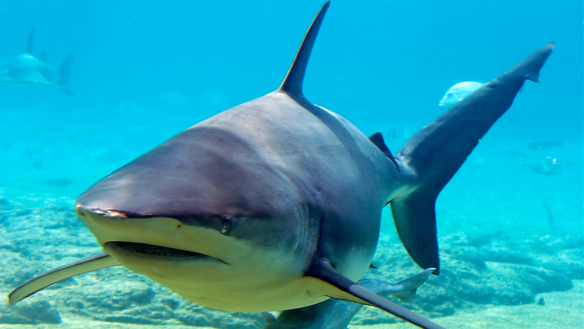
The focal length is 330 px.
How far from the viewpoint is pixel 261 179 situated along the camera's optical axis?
147 centimetres

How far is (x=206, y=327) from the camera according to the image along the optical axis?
165 inches

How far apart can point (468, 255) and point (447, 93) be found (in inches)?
225

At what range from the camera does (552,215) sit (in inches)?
1217

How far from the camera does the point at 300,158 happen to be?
1.92 metres

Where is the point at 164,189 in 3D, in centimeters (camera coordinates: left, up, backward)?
(42, -8, -109)

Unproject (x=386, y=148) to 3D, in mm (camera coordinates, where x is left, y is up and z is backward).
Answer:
(-833, 145, -2959)

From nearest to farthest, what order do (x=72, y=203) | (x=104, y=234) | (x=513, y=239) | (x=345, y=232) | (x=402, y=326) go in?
(x=104, y=234)
(x=345, y=232)
(x=402, y=326)
(x=72, y=203)
(x=513, y=239)

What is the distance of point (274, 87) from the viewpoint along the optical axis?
68.2 m

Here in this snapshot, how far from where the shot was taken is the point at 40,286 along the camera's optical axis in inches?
85.5

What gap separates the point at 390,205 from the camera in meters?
3.28

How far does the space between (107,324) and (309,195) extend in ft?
11.3

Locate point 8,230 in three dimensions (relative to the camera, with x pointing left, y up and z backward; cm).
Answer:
(692, -161, -815)

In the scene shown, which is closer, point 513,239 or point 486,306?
point 486,306

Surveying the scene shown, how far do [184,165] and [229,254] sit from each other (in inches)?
14.9

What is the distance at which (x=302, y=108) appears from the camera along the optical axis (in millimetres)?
2387

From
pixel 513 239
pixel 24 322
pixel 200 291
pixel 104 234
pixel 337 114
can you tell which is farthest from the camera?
pixel 513 239

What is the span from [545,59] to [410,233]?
6.33 feet

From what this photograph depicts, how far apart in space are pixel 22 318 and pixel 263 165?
3.95 meters

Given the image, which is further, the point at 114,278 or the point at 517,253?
the point at 517,253

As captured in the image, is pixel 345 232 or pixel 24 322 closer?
pixel 345 232

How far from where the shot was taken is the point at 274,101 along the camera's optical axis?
2.31m

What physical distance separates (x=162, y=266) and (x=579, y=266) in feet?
46.6
